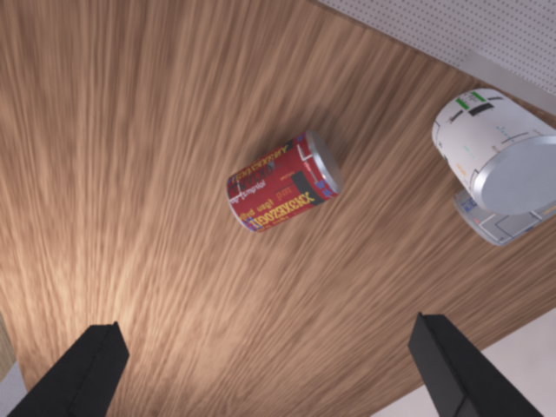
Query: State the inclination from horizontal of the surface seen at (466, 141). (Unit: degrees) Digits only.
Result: 90
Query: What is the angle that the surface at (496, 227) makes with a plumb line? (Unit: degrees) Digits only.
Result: 68
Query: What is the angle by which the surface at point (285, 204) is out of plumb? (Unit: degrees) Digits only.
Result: 87
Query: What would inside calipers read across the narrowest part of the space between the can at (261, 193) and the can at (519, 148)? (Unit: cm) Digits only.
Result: 10
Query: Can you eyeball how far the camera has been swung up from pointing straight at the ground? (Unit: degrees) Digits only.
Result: 39
